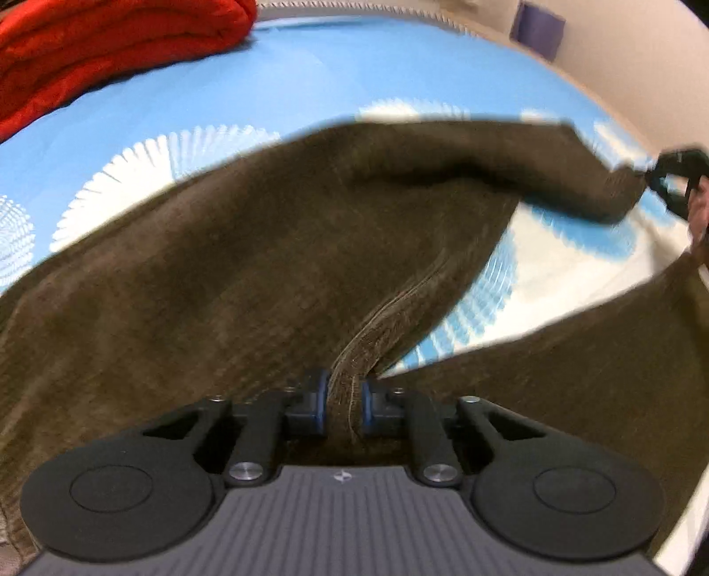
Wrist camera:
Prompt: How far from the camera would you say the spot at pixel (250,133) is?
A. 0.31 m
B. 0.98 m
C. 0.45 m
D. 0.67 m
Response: A.

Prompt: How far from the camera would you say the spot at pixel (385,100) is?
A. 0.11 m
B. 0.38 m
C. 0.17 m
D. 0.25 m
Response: B.

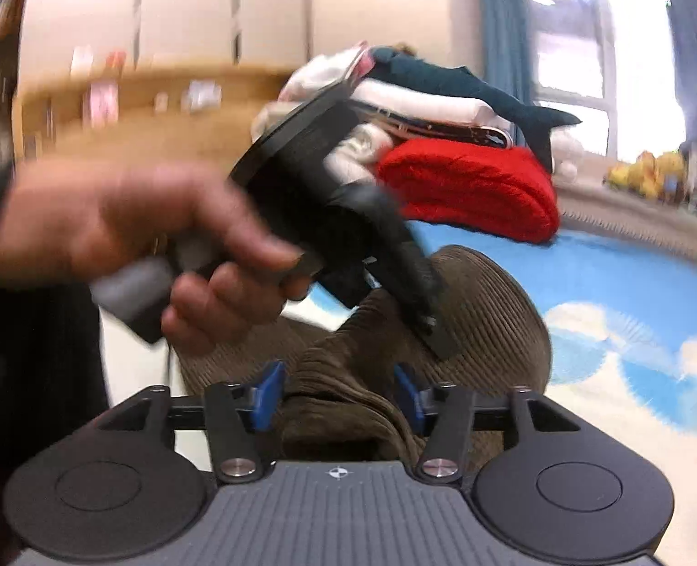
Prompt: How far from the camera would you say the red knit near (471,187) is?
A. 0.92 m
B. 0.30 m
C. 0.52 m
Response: A.

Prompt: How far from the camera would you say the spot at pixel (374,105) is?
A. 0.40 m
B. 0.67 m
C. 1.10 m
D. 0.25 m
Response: C.

